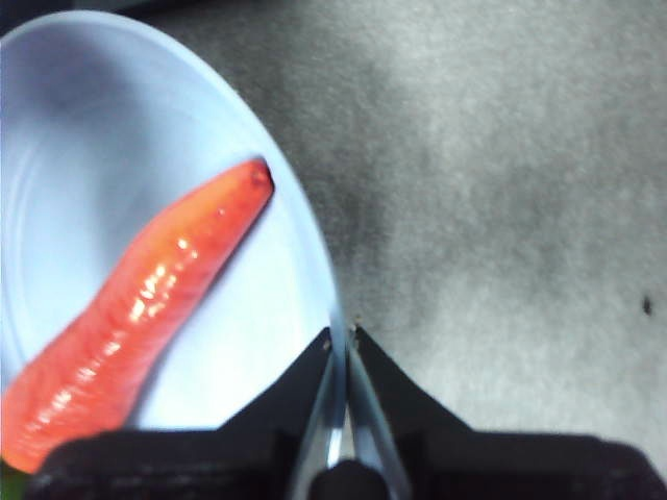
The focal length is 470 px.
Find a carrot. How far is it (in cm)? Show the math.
Pixel: (77, 391)
Opposite edges: (13, 466), (266, 168)
Size in pixels = √((266 − 13)² + (466 − 168)²) = 391 px
Real size ≈ 14.1 cm
Depth = focal length × real size ÷ size in pixels = 470 × 14.1 ÷ 391 = 16.9 cm
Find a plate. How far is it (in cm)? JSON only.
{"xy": [119, 120], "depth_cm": 17.0}
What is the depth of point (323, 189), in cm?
17.3
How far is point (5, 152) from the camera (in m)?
0.18
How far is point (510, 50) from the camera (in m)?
0.14
